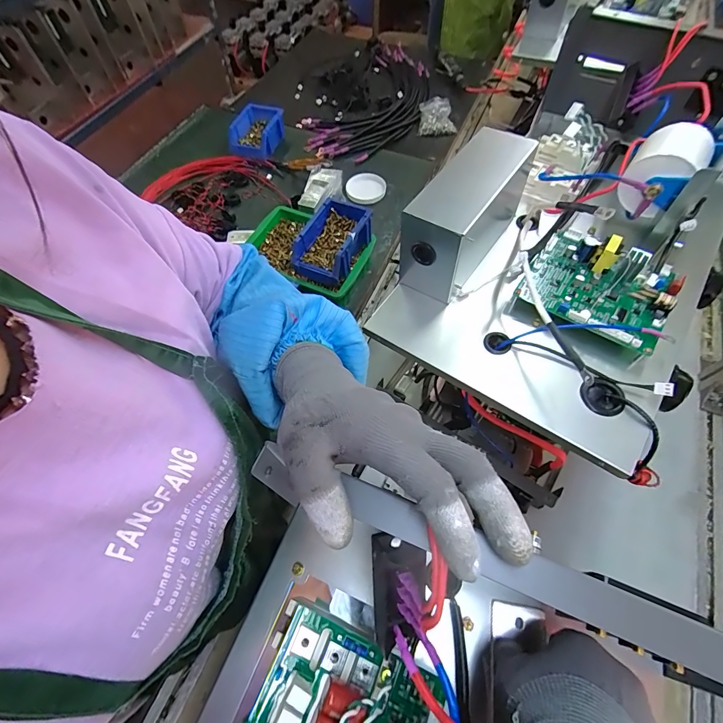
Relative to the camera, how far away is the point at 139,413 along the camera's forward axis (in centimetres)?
19.5

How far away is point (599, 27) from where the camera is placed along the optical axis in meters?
0.520

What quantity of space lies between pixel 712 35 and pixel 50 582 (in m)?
0.796

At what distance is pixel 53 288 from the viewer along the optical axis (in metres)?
0.184

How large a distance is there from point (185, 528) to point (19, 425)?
110mm

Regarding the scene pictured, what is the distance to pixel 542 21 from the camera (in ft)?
2.600

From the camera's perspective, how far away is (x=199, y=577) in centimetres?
22.6

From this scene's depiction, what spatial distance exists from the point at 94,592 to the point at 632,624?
24.7 cm

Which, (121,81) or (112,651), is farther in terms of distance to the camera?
(121,81)

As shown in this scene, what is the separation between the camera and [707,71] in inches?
19.38

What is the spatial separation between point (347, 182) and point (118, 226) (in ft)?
2.700

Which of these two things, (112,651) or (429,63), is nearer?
(112,651)

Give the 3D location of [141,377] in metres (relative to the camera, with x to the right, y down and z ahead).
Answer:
(-0.123, 0.009, 0.210)

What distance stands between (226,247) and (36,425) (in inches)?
9.02

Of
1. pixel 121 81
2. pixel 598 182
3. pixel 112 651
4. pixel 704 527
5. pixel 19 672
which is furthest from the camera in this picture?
pixel 121 81

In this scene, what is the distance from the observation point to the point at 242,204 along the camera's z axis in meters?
0.933

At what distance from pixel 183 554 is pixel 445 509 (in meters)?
0.152

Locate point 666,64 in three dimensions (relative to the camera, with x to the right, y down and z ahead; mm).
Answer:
(397, -387, 490)

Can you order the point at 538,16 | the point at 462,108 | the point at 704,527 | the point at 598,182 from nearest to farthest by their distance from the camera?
the point at 598,182, the point at 704,527, the point at 538,16, the point at 462,108

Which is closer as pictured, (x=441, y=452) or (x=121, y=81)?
(x=441, y=452)

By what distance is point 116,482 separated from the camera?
185 mm

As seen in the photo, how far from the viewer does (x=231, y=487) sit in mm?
253

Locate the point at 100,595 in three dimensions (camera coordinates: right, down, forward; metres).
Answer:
(-0.120, 0.108, 0.173)
